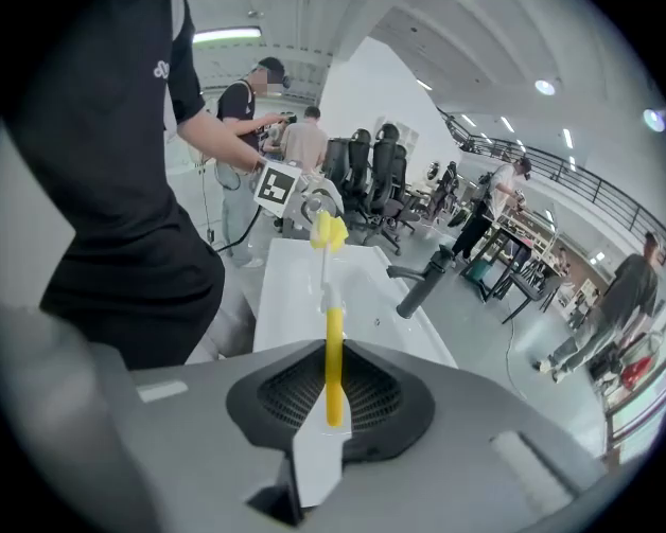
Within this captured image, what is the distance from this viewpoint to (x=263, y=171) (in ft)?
0.68

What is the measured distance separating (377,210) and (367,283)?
3.800 feet

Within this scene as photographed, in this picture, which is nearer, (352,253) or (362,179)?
(352,253)

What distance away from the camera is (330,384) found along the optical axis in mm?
98

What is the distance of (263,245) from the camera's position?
1625 millimetres

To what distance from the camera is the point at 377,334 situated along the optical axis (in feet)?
1.09

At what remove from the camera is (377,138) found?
3.820 feet

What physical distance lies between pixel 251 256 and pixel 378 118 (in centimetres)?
347.7

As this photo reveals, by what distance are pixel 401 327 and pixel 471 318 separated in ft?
4.42

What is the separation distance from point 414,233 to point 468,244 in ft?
2.71

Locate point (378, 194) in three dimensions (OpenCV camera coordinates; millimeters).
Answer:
(412, -662, 1351)

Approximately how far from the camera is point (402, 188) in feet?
5.82

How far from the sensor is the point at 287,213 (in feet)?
0.98

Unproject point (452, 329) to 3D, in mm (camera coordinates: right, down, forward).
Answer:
(901, 481, 996)

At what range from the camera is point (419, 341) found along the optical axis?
1.050 ft

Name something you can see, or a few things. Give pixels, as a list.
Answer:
- railed mezzanine [588, 184]

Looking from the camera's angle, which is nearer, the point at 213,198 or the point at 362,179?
the point at 362,179

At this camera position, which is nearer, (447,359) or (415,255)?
(447,359)
